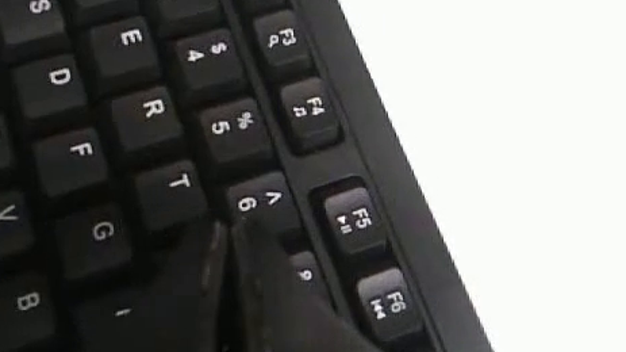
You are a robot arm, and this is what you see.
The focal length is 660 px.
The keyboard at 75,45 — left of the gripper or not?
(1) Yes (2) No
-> 1
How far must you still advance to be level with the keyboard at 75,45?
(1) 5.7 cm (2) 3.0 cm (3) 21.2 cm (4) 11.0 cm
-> 1
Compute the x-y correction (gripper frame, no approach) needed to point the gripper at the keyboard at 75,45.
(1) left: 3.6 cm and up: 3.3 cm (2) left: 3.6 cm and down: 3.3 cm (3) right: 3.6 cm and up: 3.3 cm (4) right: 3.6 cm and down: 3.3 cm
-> 1
